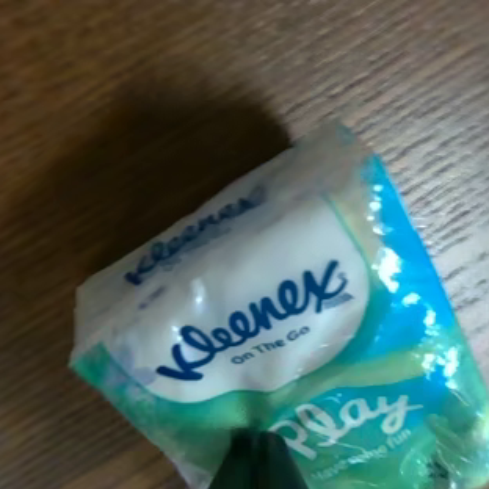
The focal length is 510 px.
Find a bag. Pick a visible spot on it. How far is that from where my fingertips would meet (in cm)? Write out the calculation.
Where the fingertips would meet: pixel (255, 463), depth: about 9.5 cm
Bag: pixel (268, 322), depth: about 7.3 cm
Forward = object depth - fingertip depth = 7.3 - 9.5 = -2.2 cm
Right of the fingertips: about 0.2 cm
Down from the fingertips: about -2.8 cm
Total distance = sqrt(forward^2 + right^2 + down^2) = sqrt((-2.2)^2 + 0.2^2 + (-2.8)^2) = 3.6 cm
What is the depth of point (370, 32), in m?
0.089
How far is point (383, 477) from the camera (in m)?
0.093
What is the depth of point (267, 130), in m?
0.089
